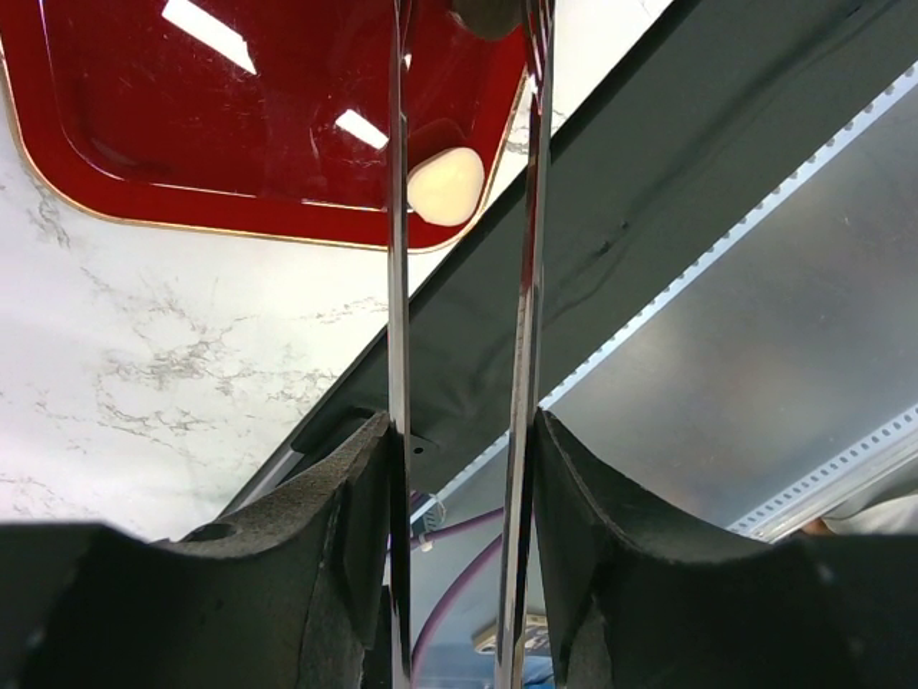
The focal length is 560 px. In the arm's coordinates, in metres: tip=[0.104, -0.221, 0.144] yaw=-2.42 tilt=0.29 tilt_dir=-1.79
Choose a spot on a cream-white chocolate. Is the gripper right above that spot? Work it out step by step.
Cream-white chocolate: pixel (445, 185)
Where the gripper would land: (393, 199)
Error right in the image: about 0.021 m
Error up in the image: about 0.010 m
Image right, in the arm's axes = (cos(yaw), sin(yaw)) = (cos(-2.42), sin(-2.42)) = (-0.751, -0.661)
Image up, in the arm's axes = (-sin(yaw), cos(yaw)) = (0.661, -0.751)
Move = error right * image right + error up * image up = 0.021 * (-0.751, -0.661) + 0.010 * (0.661, -0.751) = (-0.009, -0.021) m
New position = tip + move = (0.104, -0.221) + (-0.009, -0.021) = (0.095, -0.242) m
Length of the move = sqrt((-0.009)^2 + (-0.021)^2) = 0.023 m
Lined up (within 0.02 m)? 0.023 >= 0.02, so no
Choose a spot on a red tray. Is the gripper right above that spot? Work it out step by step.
Red tray: pixel (202, 114)
Where the gripper would land: (393, 199)
Error right in the image: about -0.067 m
Error up in the image: about 0.043 m
Image right, in the arm's axes = (cos(yaw), sin(yaw)) = (cos(-2.42), sin(-2.42)) = (-0.751, -0.661)
Image up, in the arm's axes = (-sin(yaw), cos(yaw)) = (0.661, -0.751)
Move = error right * image right + error up * image up = -0.067 * (-0.751, -0.661) + 0.043 * (0.661, -0.751) = (0.079, 0.012) m
New position = tip + move = (0.104, -0.221) + (0.079, 0.012) = (0.183, -0.209) m
Length of the move = sqrt(0.079^2 + 0.012^2) = 0.080 m
Lined up (within 0.02 m)? 0.080 >= 0.02, so no
